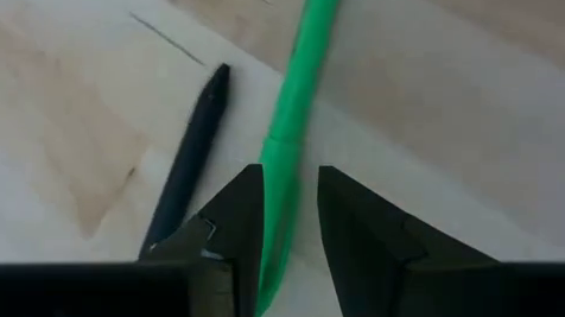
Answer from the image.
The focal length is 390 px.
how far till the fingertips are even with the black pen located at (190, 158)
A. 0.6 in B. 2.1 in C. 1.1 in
A
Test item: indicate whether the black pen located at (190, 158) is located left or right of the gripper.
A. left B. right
A
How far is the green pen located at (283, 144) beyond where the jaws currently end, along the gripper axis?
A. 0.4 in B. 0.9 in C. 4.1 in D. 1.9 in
A
